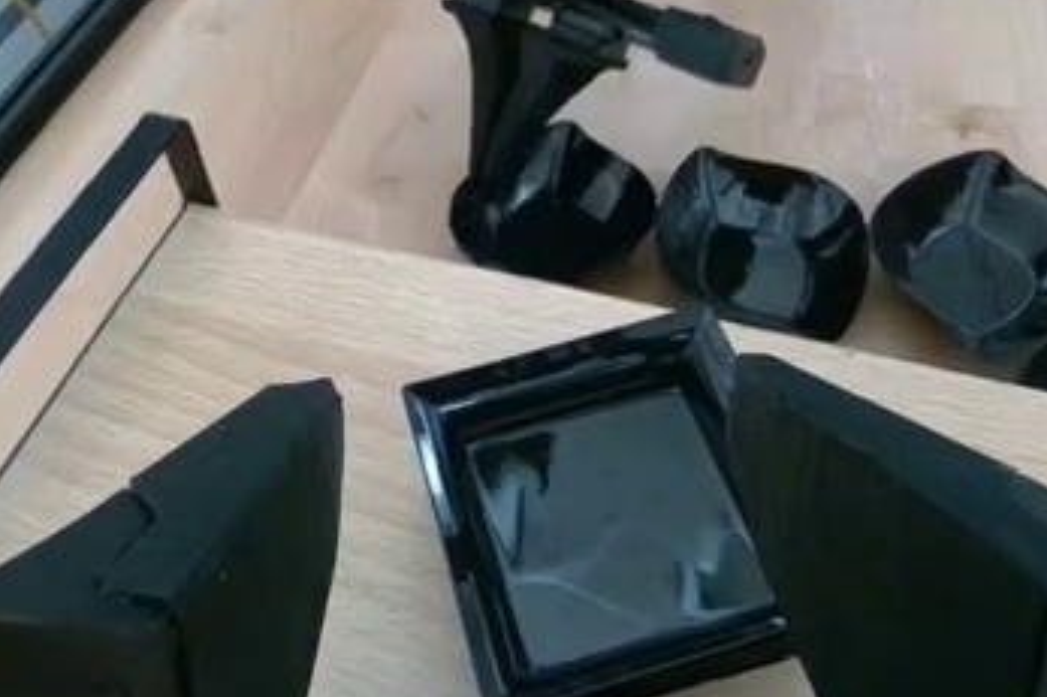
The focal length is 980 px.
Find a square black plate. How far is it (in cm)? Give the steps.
Location: (614, 592)
Opposite edges: (559, 344), (651, 694)
Span in pixels = √((651 − 559)² + (694 − 344)²) = 362 px
True span ≈ 6.5 cm
Depth = focal length × true span ÷ span in pixels = 980 × 6.5 ÷ 362 = 17.6 cm
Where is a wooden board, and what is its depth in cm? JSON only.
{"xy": [264, 303], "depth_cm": 24.3}
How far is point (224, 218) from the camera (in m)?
0.26
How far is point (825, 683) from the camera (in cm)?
8.6
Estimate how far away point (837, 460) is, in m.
0.08
